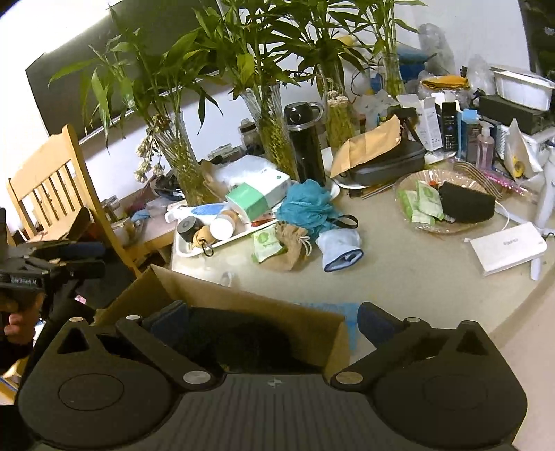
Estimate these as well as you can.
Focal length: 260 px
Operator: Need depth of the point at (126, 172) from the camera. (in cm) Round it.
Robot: 108
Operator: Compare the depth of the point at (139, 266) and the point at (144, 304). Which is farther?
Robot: point at (139, 266)
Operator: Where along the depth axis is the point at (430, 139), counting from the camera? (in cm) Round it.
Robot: 62
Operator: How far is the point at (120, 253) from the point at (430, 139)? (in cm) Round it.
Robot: 101
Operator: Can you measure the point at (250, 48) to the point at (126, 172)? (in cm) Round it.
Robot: 89
